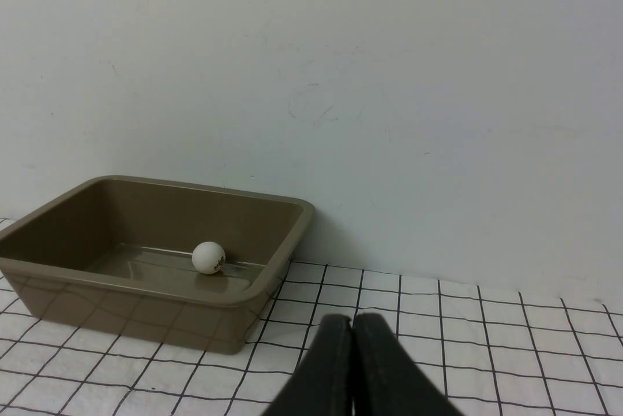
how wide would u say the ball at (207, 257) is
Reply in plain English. The ball at (207, 257): about 4.1cm.
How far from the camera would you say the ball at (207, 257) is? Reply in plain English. I'd say 65.6cm.
